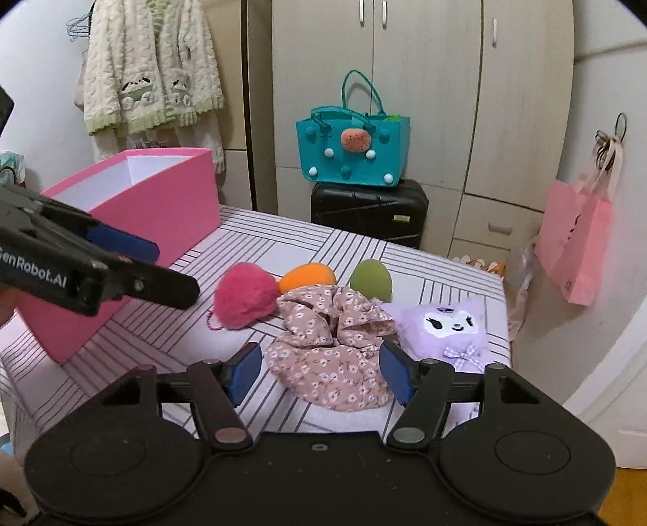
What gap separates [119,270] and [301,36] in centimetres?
101.3

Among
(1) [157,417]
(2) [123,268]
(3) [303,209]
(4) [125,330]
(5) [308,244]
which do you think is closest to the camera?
(1) [157,417]

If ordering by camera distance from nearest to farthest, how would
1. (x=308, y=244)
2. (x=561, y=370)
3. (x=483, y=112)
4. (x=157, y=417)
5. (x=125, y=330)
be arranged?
(x=157, y=417)
(x=125, y=330)
(x=308, y=244)
(x=561, y=370)
(x=483, y=112)

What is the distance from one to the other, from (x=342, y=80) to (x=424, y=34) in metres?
0.313

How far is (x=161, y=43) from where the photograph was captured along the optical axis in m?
0.678

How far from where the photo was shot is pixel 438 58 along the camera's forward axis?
2.223ft

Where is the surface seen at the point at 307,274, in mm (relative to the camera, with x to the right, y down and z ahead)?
(-11, -5, 253)

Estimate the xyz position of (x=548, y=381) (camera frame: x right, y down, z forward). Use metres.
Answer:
(0.639, 0.284, 0.631)

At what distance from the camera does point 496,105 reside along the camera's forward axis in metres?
0.705

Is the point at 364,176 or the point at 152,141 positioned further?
the point at 152,141

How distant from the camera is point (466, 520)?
0.035 m

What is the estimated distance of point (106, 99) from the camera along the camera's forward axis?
2.000 ft

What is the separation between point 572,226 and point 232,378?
32.53 inches

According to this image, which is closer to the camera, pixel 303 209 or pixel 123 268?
pixel 123 268

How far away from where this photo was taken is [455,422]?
17.9 centimetres

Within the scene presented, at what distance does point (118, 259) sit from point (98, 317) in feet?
0.607

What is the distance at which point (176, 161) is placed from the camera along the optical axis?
1.145 feet

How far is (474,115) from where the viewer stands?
0.752 meters

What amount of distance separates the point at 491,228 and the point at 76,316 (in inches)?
45.20

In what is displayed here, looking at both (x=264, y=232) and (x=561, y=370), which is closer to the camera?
(x=264, y=232)

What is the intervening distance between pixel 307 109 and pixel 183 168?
2.506 feet

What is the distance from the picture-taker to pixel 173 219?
300 millimetres

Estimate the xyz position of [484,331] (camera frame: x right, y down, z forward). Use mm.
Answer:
(128, 39, 208)
